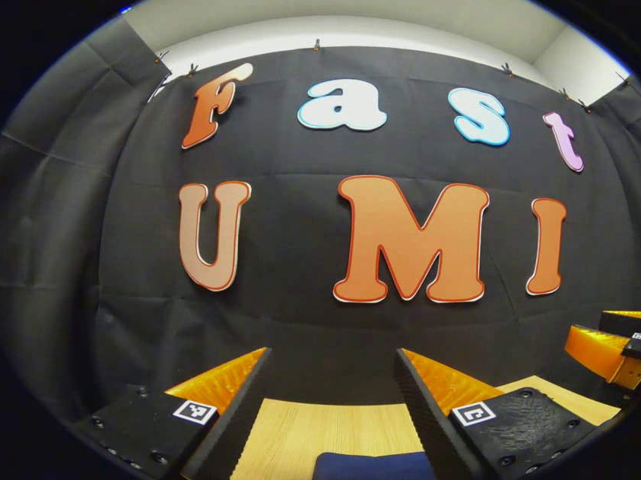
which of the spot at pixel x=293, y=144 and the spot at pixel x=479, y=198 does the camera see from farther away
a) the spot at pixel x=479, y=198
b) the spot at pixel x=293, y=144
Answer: b
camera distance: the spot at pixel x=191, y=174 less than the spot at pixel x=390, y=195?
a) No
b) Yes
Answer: a
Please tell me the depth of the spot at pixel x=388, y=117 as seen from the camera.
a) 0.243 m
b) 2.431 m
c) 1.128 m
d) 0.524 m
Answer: d
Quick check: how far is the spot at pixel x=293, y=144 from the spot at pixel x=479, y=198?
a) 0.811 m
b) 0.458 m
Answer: b
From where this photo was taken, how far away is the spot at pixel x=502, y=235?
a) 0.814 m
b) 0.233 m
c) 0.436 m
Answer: c
